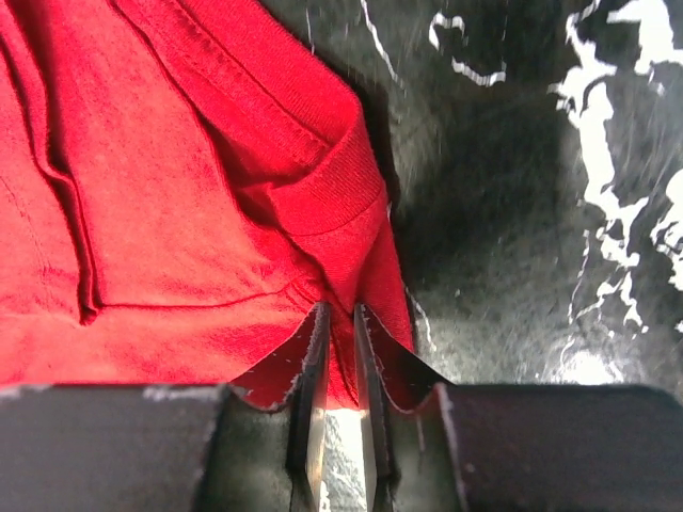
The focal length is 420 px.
the depth at the surface at 432,83? ~0.111m
How far into the scene is the surface at 195,458, counting from the camera? ~0.032m
What's the distance to the surface at 68,298 from the camera position? ~0.186m
What's the distance from my viewpoint to the surface at 335,211? ~0.127m
please estimate depth for the surface at 123,188 ~0.156m
Tell me the distance from the viewpoint to the surface at 476,205. ~0.122m
